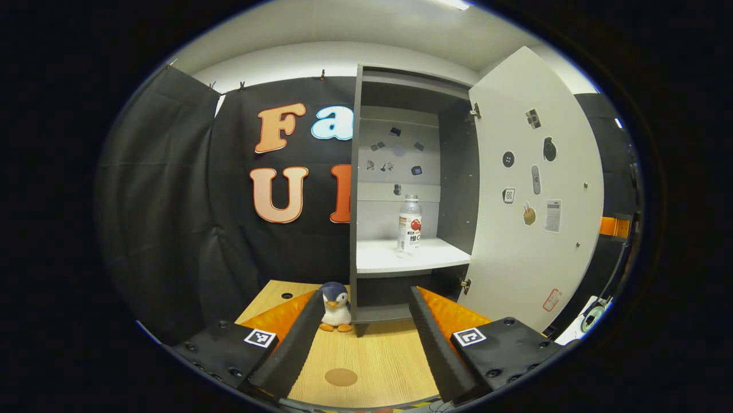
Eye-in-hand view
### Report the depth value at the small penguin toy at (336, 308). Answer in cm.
52.0

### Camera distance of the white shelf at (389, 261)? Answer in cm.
47.8

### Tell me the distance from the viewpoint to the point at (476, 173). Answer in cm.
46.8

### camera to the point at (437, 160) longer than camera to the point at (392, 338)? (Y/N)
Y

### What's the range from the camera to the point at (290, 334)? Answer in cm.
7.5

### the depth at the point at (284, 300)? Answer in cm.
68.1

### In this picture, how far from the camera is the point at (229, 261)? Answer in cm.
78.3

